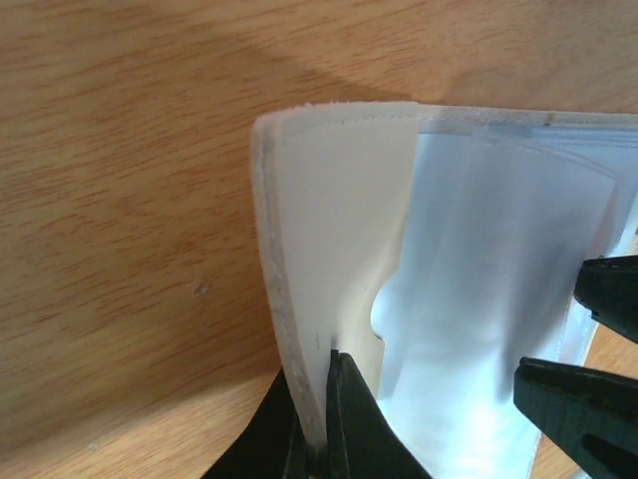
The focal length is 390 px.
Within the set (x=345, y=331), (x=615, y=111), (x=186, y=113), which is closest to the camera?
(x=186, y=113)

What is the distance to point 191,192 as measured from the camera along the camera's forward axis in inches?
2.95

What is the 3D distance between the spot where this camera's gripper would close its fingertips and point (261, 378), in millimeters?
15

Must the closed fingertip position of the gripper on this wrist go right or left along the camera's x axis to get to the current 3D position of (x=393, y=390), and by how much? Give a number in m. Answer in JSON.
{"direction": "right", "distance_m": 0.022}

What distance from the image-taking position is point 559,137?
0.340 ft

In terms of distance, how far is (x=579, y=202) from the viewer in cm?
11.1

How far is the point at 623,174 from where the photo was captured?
11.7cm

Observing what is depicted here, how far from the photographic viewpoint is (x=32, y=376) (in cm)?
7.6

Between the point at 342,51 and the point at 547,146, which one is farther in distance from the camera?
the point at 547,146

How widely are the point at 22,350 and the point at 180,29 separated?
6.6 centimetres

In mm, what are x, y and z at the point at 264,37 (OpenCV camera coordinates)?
(-9, -36, 70)

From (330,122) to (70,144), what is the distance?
0.046 m

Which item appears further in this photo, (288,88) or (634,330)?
(634,330)

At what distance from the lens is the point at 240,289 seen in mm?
87

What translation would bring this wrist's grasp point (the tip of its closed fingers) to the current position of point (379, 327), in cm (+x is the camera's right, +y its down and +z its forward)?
(1.6, -1.0, 0.8)

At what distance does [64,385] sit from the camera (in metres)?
0.079

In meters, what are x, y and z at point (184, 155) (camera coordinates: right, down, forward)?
(-0.024, -0.015, 0.072)

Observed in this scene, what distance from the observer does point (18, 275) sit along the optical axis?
0.068 metres

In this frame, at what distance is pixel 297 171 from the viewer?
7.5 centimetres

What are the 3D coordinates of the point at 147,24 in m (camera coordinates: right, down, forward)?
(-0.027, -0.034, 0.062)

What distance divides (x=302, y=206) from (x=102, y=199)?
36 millimetres

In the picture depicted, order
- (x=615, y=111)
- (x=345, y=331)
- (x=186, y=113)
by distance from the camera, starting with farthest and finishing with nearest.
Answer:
(x=615, y=111)
(x=345, y=331)
(x=186, y=113)

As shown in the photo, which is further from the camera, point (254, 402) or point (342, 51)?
point (254, 402)

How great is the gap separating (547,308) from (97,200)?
124mm

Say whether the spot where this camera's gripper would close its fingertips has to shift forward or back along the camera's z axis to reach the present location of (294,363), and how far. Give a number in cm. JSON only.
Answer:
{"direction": "back", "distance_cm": 2.0}

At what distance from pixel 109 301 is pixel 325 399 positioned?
0.151 feet
